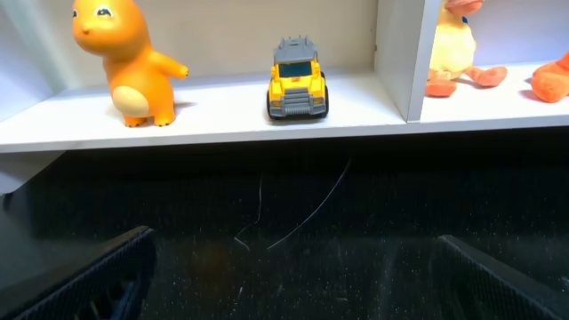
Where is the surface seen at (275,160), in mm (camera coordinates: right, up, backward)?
(-4, 0, -415)

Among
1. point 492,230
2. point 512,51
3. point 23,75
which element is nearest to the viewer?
point 492,230

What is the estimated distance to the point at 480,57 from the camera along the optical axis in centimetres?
38.9

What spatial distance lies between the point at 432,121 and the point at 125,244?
28.4 cm

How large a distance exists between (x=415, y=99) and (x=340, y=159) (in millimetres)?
148

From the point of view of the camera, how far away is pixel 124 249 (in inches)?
3.22

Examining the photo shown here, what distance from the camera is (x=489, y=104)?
0.964 feet

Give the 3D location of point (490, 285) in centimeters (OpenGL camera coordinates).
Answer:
(5.2, -3.1, -7.0)

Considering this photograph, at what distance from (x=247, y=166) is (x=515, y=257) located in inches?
12.06

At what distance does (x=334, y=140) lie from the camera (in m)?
0.441

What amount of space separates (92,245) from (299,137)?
0.829 feet

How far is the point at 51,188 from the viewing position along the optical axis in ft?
1.353

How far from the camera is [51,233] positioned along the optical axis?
1.100 ft

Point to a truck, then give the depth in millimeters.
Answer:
(298, 80), 282 millimeters

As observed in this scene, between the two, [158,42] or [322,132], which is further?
[158,42]

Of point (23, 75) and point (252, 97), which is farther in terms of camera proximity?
point (23, 75)

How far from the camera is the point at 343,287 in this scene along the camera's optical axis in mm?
244

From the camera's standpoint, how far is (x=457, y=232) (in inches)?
10.93
